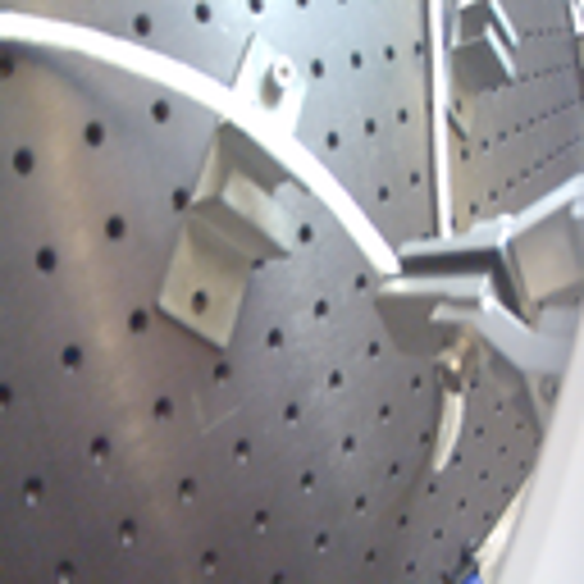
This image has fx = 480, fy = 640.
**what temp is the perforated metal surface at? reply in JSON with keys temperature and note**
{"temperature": null, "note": "can't tell temperature from a photo"}

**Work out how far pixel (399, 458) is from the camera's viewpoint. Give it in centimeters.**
22.7 centimeters.

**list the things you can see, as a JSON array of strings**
["metal surface with a grid of holes", "angled metal brackets", "curved white cable or tube", "straight white cable or tube", "grey gripper-like part"]

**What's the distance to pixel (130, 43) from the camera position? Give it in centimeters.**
About 14.7 centimeters.

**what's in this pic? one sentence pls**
A metal surface with a grid of holes, with angled metal brackets on it, a thick white cable or tube curving across, and a grey gripper-like part at the right.

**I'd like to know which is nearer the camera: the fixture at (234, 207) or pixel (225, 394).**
The fixture at (234, 207) is nearer.

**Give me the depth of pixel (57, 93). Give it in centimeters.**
It's about 13.3 centimeters away.

